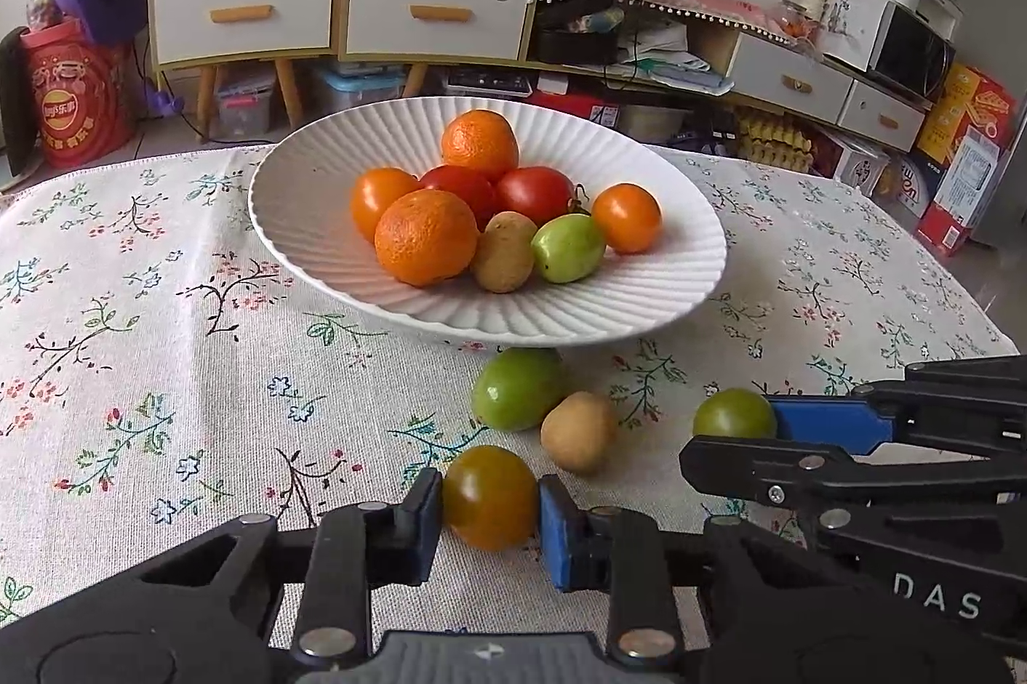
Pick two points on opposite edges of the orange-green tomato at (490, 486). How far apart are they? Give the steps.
True span ≈ 2.9 cm
Endpoints: (490, 445), (490, 552)
Span in the image = 552 - 445 = 107 px
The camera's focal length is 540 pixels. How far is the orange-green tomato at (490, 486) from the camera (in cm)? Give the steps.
Depth = focal length × true span / span in the image = 540 × 2.9 / 107 = 14.6 cm
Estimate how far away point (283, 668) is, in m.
0.054
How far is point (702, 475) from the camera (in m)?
0.144
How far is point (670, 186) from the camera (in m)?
0.252
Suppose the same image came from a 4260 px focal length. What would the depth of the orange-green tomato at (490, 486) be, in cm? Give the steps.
Depth = focal length × true span / span in the image = 4260 × 2.9 / 107 = 115.5 cm
